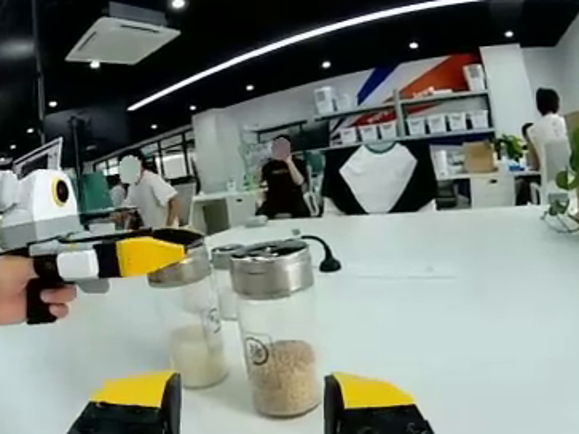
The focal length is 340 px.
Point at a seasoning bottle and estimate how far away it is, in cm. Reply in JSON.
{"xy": [271, 273], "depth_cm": 19.4}
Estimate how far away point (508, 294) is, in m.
0.31
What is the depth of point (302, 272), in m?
0.20
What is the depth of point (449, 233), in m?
0.65
